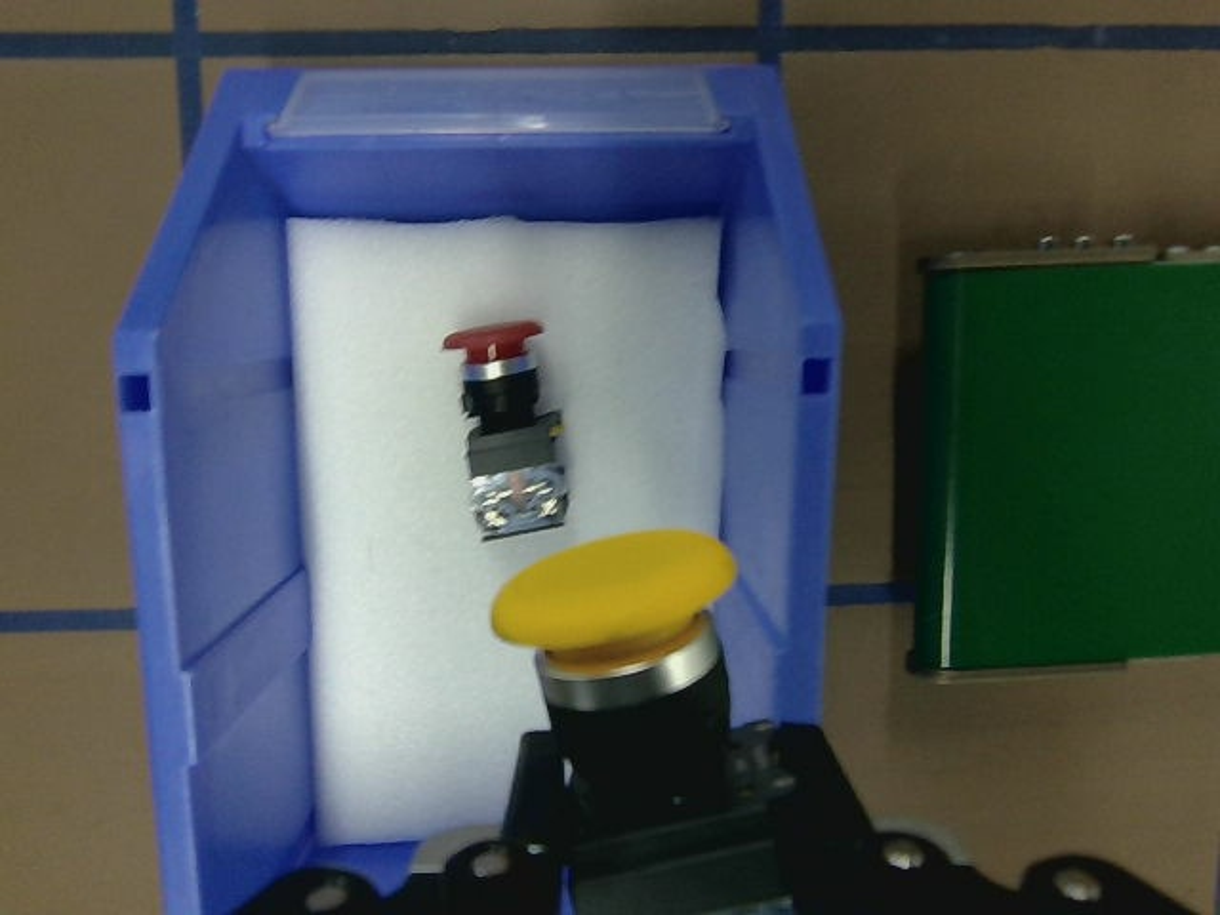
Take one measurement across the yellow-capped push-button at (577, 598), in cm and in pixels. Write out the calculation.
True size ≈ 4.1 cm
Endpoints: (492, 611), (734, 576)
Apparent size = √((734 - 492)² + (611 - 576)²) = 245 px
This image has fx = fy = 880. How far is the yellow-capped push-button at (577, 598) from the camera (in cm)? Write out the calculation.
Distance = focal length · true size / apparent size = 880 · 4.1 / 245 = 14.7 cm
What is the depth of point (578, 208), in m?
0.344
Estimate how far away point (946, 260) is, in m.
0.321
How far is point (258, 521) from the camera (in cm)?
31.8
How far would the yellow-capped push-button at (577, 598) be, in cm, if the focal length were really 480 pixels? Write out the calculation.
Distance = focal length · true size / apparent size = 480 · 4.1 / 245 = 8.0 cm
